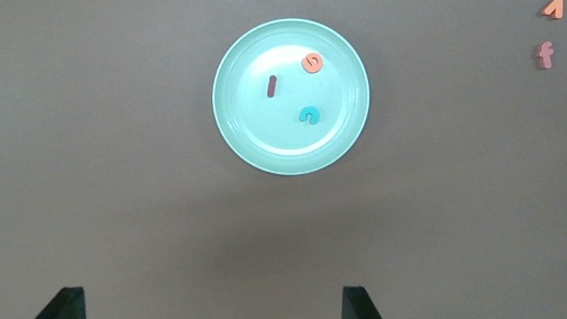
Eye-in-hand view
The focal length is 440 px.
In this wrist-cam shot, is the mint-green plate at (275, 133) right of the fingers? Yes
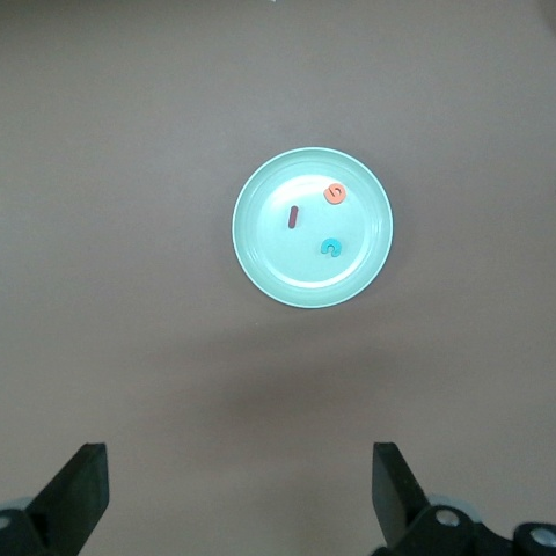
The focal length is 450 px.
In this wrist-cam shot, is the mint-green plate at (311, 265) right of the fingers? Yes
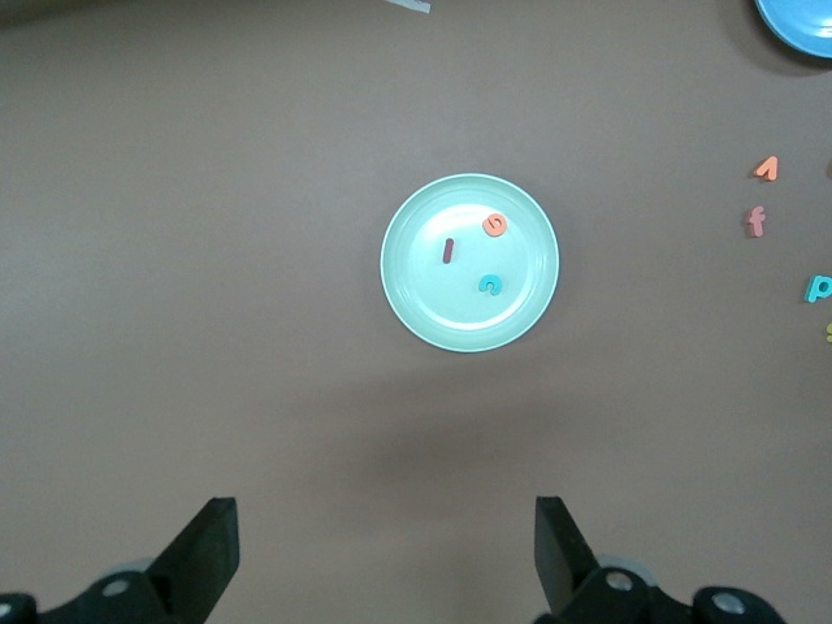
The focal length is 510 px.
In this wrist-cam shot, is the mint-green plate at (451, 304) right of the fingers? Yes
